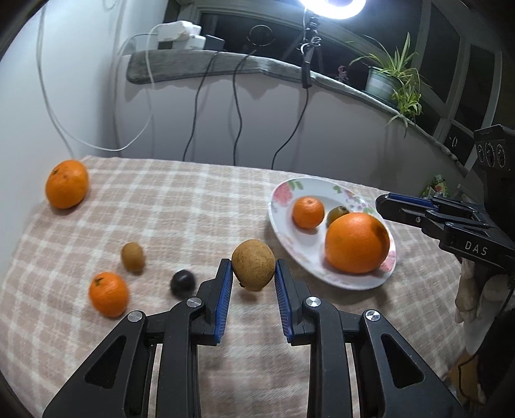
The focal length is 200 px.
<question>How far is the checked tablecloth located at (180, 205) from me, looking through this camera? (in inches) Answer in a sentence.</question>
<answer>The camera is separated from the checked tablecloth located at (180, 205) by 9.0 inches.</answer>
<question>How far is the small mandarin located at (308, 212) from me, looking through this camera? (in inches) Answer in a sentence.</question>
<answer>The camera is separated from the small mandarin located at (308, 212) by 8.6 inches.</answer>
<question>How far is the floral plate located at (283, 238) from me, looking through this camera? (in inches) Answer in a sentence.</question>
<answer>The camera is separated from the floral plate located at (283, 238) by 7.2 inches.</answer>
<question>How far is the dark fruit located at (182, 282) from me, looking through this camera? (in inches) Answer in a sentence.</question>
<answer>The camera is separated from the dark fruit located at (182, 282) by 5.7 inches.</answer>
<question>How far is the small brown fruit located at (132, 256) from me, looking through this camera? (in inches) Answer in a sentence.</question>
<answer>The camera is separated from the small brown fruit located at (132, 256) by 5.8 inches.</answer>
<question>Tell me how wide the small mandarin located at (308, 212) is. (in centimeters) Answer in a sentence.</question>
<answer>The small mandarin located at (308, 212) measures 3.9 centimeters across.</answer>
